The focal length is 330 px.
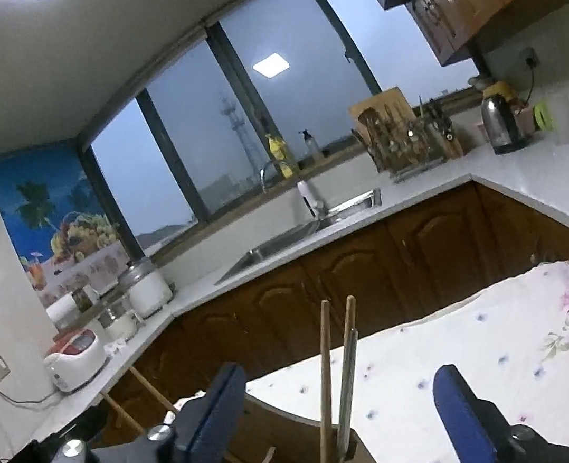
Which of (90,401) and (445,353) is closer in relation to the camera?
(445,353)

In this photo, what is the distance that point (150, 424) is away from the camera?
3.444 ft

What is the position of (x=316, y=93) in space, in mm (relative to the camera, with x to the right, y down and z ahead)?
(165, -820, 1795)

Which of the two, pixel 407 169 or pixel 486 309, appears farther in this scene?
pixel 407 169

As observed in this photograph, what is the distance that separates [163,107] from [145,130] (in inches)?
8.03

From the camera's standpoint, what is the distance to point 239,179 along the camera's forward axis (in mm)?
2008

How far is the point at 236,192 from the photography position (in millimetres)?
2030

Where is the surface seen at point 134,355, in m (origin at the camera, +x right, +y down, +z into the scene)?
(-0.634, 0.476, 1.163)

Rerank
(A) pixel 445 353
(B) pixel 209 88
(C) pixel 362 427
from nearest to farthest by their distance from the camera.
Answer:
1. (C) pixel 362 427
2. (A) pixel 445 353
3. (B) pixel 209 88

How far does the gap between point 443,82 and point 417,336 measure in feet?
5.667

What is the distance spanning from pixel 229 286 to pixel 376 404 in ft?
3.470

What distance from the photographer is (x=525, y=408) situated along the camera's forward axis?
21.2cm

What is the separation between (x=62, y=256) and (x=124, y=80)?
3.976ft

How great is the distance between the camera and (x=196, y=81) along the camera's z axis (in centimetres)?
192.4

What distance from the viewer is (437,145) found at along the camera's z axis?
142.5 centimetres

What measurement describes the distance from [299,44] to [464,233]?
4.772ft

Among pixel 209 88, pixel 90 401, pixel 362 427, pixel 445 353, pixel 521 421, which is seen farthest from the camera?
pixel 209 88

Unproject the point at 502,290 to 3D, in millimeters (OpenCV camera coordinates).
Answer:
(312, 77, 386)

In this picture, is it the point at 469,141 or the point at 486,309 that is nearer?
the point at 486,309

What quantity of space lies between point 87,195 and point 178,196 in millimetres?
741

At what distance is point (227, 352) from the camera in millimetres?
1445

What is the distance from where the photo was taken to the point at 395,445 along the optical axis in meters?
0.271

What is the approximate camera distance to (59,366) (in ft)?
3.505
